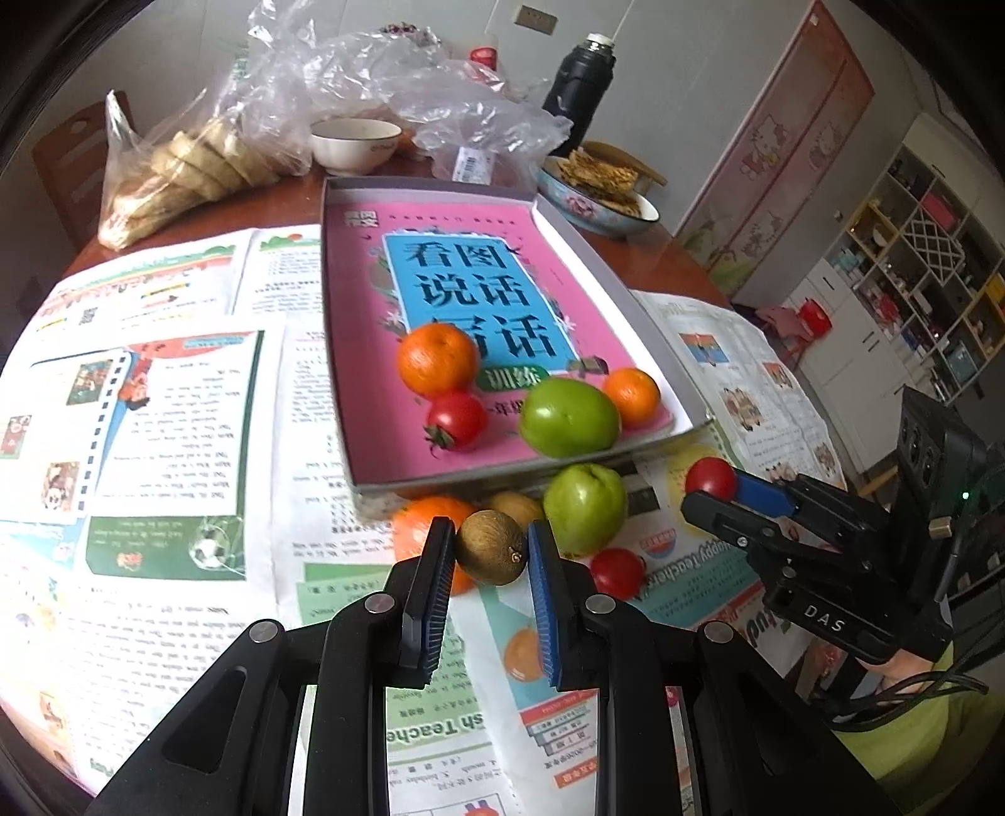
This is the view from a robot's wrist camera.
Could a parallel gripper set to 1.8 inches close around the tomato? Answer yes or no.

yes

What's the depth to the green fruit at (569, 418)? [inches]

approx. 7.1 inches

Give me the depth of the small brown fruit at (490, 548). [inches]

approx. 4.5 inches

How far apart are the tomato at (457, 419) and the white bowl at (355, 143) in real space, point to point? [inches]

approx. 13.8 inches

What distance is the white bowl from the camera at? [inches]

approx. 12.2 inches

Between the tomato and the grey tray, which is nearer the lens?

the tomato

